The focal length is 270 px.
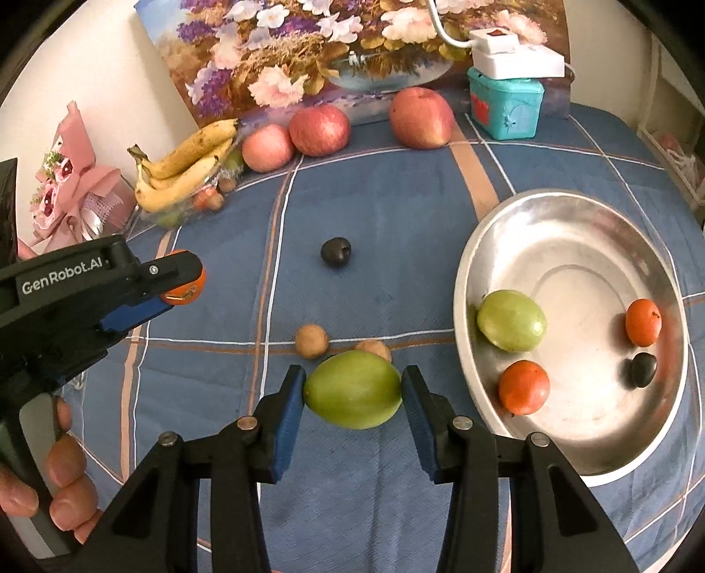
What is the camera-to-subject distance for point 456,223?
0.21 metres

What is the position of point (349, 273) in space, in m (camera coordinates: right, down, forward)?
(-0.002, -0.024, 0.226)

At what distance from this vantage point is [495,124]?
0.23 m

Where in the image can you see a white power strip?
(515, 55)

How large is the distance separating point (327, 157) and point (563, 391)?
0.35m

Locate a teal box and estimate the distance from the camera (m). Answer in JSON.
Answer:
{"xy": [505, 105], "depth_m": 0.204}

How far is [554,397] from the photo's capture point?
0.466 feet

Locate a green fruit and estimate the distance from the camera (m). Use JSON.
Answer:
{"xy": [353, 389], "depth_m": 0.107}

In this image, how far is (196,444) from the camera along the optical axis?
0.07 meters

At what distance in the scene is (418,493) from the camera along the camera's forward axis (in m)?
0.14

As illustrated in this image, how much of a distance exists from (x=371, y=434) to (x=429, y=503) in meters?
0.07

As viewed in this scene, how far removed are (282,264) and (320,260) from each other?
3.9 centimetres

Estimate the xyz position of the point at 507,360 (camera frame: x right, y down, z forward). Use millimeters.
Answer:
(108, 40, 162)

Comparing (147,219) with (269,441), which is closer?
(269,441)

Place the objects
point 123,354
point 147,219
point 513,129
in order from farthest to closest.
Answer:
1. point 147,219
2. point 123,354
3. point 513,129

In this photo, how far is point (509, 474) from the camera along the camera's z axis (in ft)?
0.20

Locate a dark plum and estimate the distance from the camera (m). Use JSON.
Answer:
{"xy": [335, 252], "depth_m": 0.221}

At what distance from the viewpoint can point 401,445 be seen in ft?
0.53

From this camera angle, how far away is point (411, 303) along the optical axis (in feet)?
0.66

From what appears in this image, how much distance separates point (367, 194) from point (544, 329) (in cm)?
20.0

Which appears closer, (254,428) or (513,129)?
(254,428)
